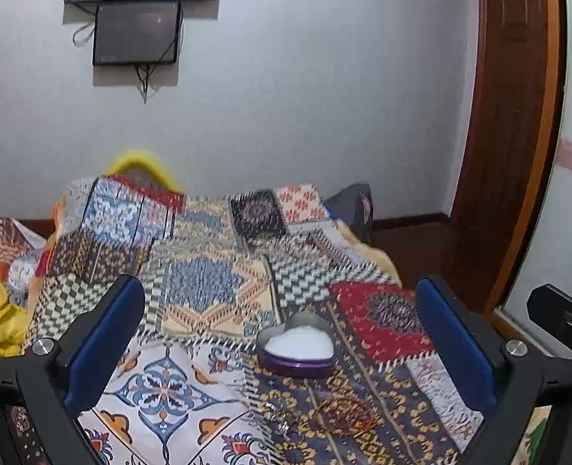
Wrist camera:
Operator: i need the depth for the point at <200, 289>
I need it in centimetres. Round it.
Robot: Approximately 49 centimetres.
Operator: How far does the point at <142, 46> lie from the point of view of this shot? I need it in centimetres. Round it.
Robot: It's 113 centimetres away.
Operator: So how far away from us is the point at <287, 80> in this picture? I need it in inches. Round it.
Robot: Approximately 59 inches.
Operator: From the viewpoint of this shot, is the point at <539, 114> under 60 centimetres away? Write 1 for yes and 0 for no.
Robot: 0
